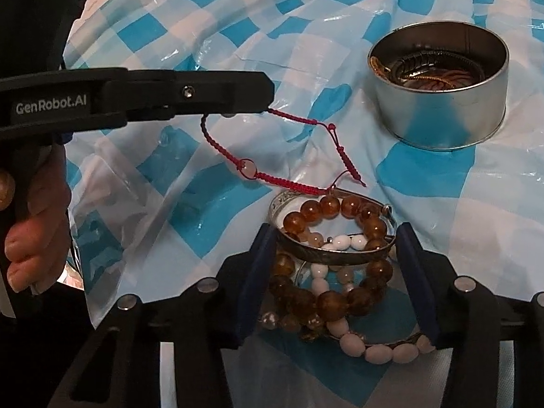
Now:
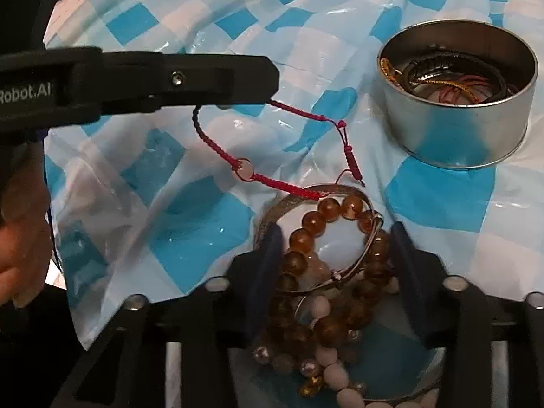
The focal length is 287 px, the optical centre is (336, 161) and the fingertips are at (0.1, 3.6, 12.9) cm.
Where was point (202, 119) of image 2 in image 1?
[209, 123]
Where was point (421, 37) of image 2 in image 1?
[408, 38]
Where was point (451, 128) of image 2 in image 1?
[433, 113]
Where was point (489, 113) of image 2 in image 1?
[465, 96]
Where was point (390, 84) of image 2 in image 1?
[379, 78]
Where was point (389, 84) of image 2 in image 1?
[378, 78]
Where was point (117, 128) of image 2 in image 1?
[133, 127]
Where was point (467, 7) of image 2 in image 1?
[452, 10]
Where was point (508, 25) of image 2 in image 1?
[489, 25]
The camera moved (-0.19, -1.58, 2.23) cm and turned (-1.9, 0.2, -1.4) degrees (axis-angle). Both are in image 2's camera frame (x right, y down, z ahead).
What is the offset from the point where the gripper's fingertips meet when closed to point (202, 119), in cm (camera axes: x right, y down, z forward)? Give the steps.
Same point in image 1: (209, 123)
Lens distortion: too large to triangulate
Depth: about 20.5 cm
Right of the camera: about -10.5 cm
Down from the camera: about -3.3 cm
From the fingertips = (right, down, depth) - fingertips = (-10.5, -3.3, 20.5) - (0.1, 3.6, 12.9) = (-10.6, -6.9, 7.6) cm
Would closing now pinch that exact spot? no
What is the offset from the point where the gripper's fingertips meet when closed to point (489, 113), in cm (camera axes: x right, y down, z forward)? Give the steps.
Same point in image 1: (465, 96)
Lens distortion: too large to triangulate
Depth: about 12.0 cm
Right of the camera: about 7.2 cm
Down from the camera: about -2.3 cm
From the fingertips = (right, down, depth) - fingertips = (7.2, -2.3, 12.0) - (0.1, 3.6, 12.9) = (7.1, -5.9, -0.9) cm
Would closing now pinch that exact spot? no
